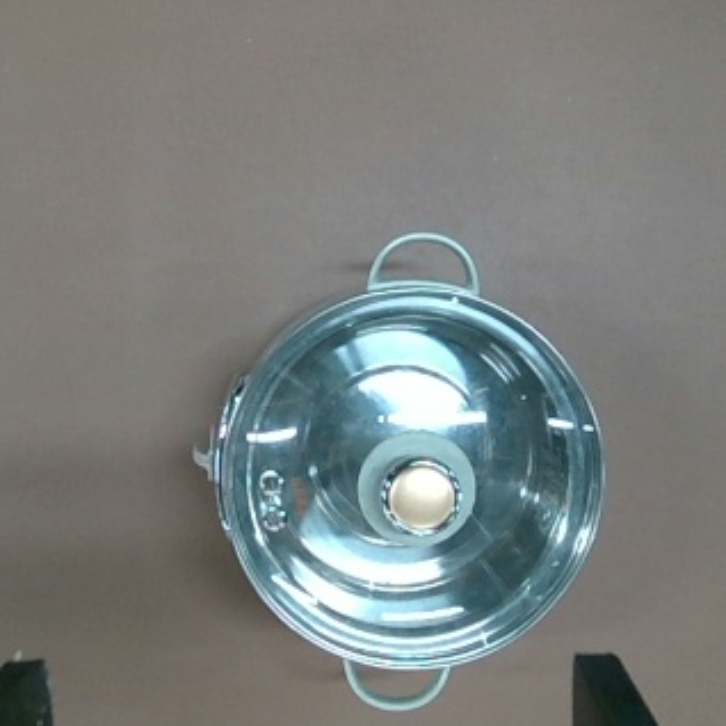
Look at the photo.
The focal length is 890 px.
In reality, the pot is 24.5 cm wide.
